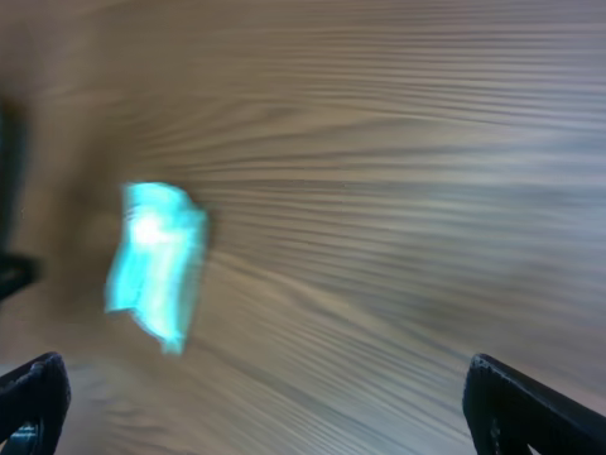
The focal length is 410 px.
> How far is it from the point at [362, 253] over to the point at [105, 387]? Measure in centimetres.
29.2 centimeters
> the depth at the point at [422, 140]? Measure in centimetres.
25.3 centimeters
> From this vantage point, how far off is the point at [105, 387]? Measure in centimetres.
38.2 centimeters
